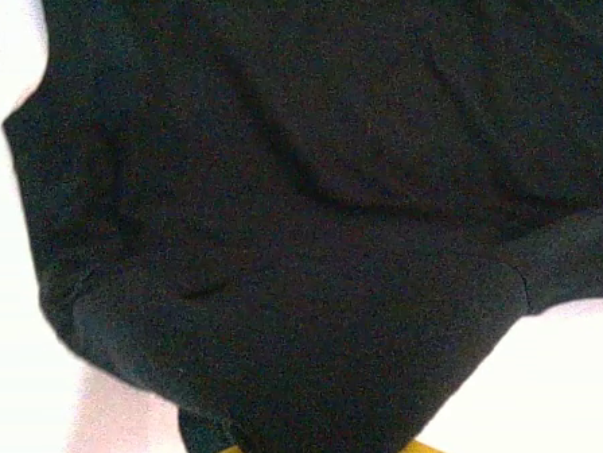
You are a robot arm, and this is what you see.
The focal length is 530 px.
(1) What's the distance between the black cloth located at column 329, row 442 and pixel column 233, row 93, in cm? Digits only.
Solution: 31.5
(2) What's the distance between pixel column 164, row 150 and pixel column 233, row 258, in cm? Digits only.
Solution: 8.0
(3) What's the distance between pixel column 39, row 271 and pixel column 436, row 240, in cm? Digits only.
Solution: 26.0
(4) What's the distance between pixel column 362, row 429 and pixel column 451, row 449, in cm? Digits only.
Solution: 32.1
